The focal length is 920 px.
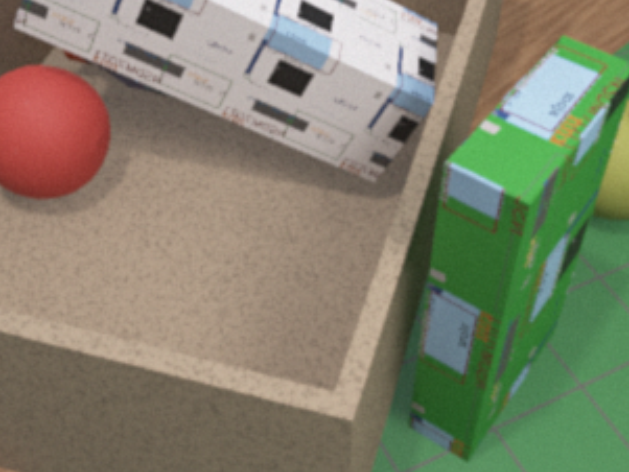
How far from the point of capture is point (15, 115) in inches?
19.55

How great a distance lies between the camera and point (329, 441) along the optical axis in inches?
13.16

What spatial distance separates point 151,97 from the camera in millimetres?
612

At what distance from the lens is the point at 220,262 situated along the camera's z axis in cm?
51.9

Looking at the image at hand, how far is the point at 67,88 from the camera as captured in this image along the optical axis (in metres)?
0.510

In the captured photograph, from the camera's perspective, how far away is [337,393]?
1.069 feet

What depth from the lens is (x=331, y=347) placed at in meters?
0.480

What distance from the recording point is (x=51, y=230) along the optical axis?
53.5 centimetres

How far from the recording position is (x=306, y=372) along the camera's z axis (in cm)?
47.0
